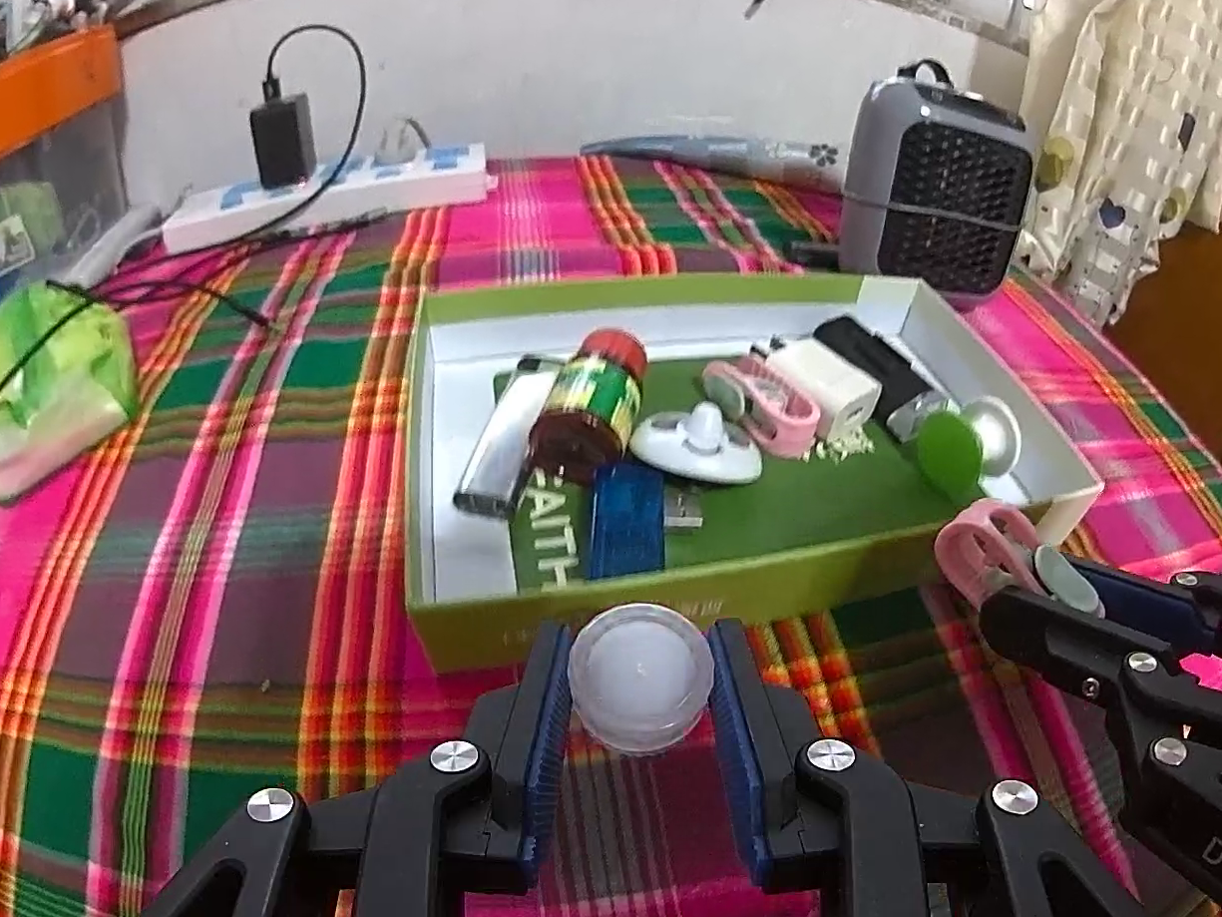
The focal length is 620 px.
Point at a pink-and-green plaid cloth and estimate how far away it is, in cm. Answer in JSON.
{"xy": [178, 628], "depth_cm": 15.6}
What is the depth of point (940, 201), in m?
0.278
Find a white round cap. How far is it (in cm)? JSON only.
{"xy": [637, 668], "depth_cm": 10.9}
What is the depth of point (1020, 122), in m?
0.253
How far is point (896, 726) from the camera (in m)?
0.157
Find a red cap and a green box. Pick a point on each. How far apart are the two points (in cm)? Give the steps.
Red cap: pixel (611, 343), depth ≈ 22.0 cm
Green box: pixel (472, 614), depth ≈ 14.0 cm
Gap in the image plane ≈ 8.7 cm
Depth gap = 22.0 − 14.0 = 8.0 cm
Total distance = √(gap in the image plane² + depth gap²) = √(8.7² + 8.0²) = 11.8 cm
